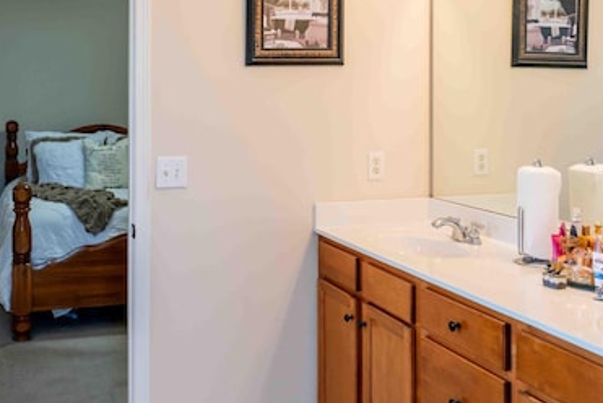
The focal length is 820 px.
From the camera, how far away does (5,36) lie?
7.21 meters

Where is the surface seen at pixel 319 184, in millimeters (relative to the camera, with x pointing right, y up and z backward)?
(72, 68, -3293)

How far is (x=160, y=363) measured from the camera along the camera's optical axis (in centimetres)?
314

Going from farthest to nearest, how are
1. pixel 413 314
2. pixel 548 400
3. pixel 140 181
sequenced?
pixel 140 181 > pixel 413 314 > pixel 548 400

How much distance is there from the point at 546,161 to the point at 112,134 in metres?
5.13

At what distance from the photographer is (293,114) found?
3.24 m

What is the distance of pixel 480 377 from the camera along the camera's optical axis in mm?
2133

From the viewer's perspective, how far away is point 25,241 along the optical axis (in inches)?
193

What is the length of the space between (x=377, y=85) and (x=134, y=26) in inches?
39.2

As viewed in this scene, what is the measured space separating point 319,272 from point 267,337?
0.33 meters

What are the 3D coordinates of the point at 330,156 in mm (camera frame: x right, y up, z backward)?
(118, 180, -3300)

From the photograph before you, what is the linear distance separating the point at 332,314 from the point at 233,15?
1.21 metres

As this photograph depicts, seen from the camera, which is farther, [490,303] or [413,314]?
[413,314]

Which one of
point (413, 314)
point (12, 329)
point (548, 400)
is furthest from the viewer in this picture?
point (12, 329)

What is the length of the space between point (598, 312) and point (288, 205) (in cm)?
154

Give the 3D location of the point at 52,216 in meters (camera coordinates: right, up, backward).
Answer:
(-1.53, -0.10, -5.11)

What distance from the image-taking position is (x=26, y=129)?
731cm

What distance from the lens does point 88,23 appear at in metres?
7.42

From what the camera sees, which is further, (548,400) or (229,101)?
(229,101)

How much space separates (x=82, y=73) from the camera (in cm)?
742

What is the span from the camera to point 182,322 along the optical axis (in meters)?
3.16

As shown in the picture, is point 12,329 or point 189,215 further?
point 12,329

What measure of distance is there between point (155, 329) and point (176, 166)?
621mm
